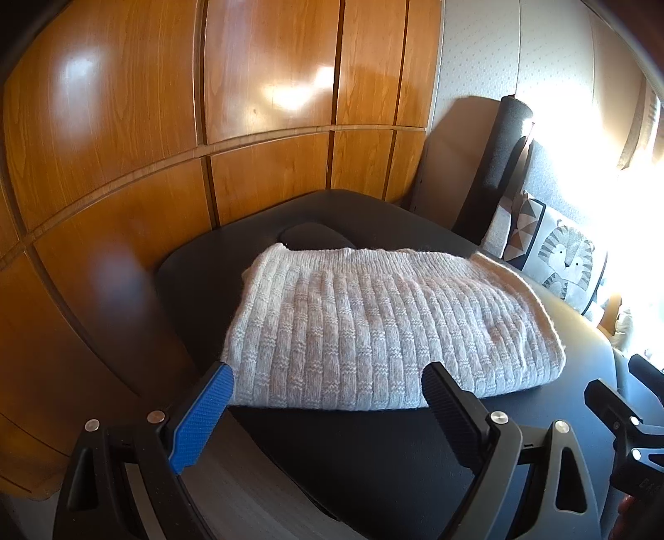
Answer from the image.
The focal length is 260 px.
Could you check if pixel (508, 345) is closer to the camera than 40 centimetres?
yes
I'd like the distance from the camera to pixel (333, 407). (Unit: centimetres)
It's 22.6 centimetres away.
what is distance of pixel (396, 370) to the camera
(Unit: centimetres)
I'd say 24.1 centimetres.
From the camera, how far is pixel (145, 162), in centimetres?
It's roughly 30.6 centimetres from the lens.
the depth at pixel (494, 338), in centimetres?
26.9 centimetres.
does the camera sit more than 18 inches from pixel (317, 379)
no
